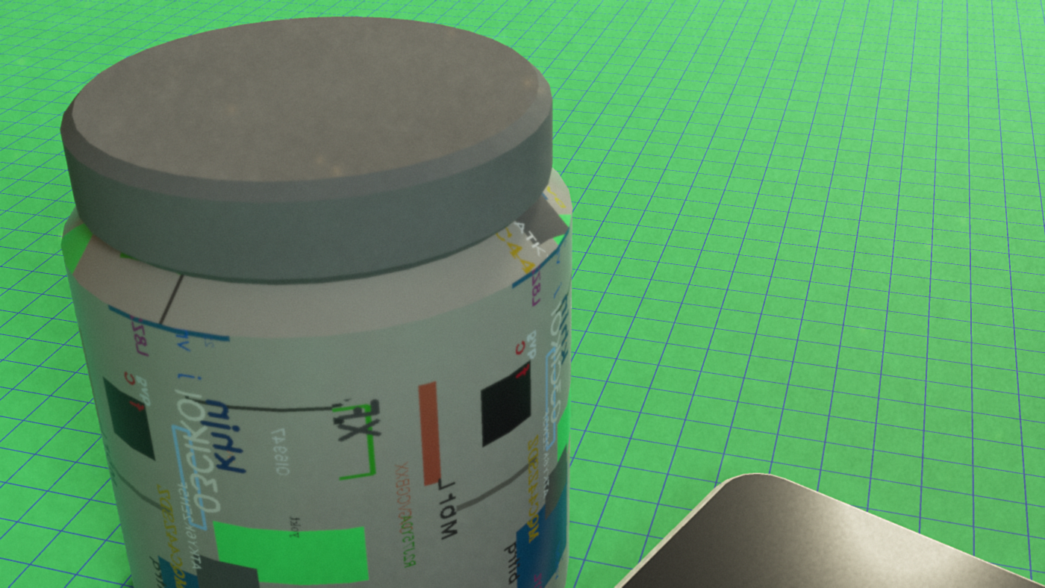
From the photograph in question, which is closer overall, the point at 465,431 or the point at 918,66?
the point at 465,431

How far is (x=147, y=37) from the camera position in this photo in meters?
0.518

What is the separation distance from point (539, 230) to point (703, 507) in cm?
8.2

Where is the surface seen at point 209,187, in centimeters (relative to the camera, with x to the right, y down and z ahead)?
(-4.0, -1.3, 16.1)

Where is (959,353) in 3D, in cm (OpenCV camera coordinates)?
(10.5, 1.4, 30.5)

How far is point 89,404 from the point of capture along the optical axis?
0.950ft

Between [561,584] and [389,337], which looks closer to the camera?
[389,337]

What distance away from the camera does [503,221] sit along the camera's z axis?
6.97 inches

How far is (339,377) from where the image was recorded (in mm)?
170

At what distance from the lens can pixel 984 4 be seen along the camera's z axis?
0.545 meters

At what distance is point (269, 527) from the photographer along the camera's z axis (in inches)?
7.16

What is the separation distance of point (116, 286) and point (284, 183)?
32 millimetres

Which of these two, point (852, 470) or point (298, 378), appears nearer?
point (298, 378)

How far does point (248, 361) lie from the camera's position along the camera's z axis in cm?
16.8

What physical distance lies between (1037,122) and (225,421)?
1.126 ft

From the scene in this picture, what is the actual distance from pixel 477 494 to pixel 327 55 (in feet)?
0.239

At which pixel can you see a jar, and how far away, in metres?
(327,307), 0.167 metres

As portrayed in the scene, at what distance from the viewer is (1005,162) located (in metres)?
0.402
